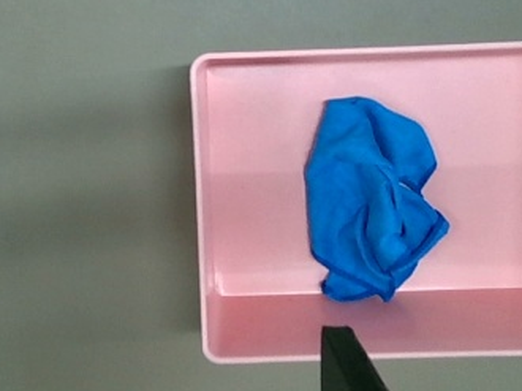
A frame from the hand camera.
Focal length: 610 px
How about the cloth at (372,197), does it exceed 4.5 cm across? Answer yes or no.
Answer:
Yes
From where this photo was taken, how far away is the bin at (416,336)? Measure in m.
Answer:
Approximately 0.482 m
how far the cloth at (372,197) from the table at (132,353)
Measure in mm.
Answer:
Approximately 267 mm
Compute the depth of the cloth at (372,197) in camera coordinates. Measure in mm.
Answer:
Approximately 511 mm
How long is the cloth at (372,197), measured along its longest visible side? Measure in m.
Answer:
Approximately 0.173 m
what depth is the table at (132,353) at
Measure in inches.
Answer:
Approximately 22.7 in
